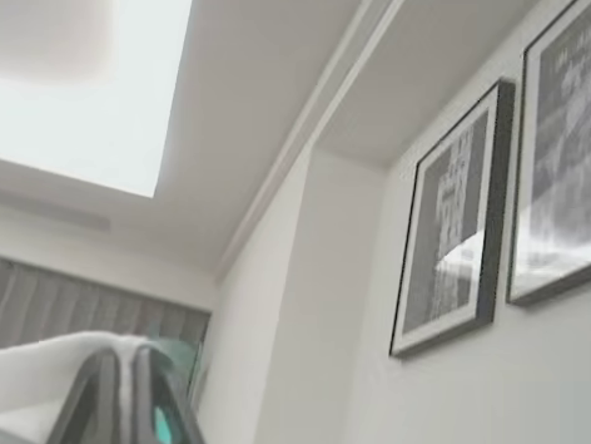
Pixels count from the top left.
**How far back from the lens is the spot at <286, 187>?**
2.782 meters

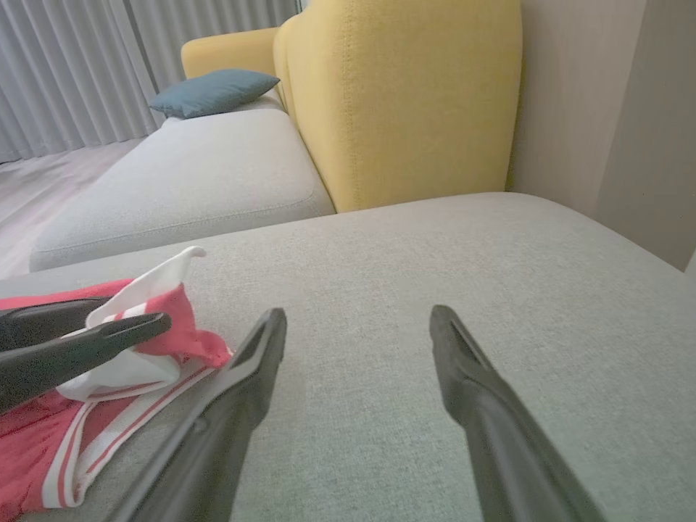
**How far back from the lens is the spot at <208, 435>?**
0.065 meters

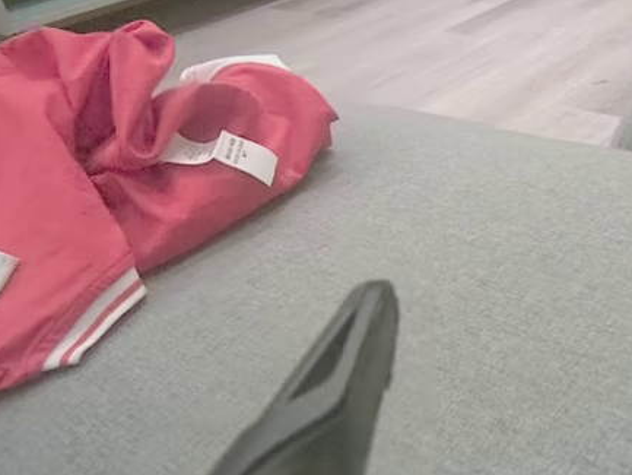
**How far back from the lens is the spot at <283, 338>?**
0.332 meters

